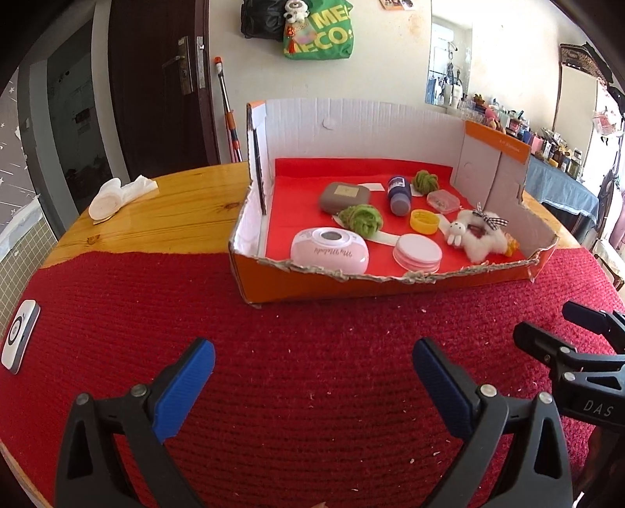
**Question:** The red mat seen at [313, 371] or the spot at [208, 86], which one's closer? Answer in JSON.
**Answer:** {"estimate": "red mat seen at [313, 371]"}

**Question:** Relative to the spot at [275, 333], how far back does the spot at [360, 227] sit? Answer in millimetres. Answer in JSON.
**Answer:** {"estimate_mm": 45}

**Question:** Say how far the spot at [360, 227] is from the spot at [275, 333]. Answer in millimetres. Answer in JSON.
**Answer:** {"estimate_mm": 104}

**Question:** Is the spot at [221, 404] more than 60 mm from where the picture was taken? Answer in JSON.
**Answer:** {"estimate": true}

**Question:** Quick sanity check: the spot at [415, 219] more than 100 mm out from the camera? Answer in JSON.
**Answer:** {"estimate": true}

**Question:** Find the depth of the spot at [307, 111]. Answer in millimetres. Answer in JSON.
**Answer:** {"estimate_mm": 238}

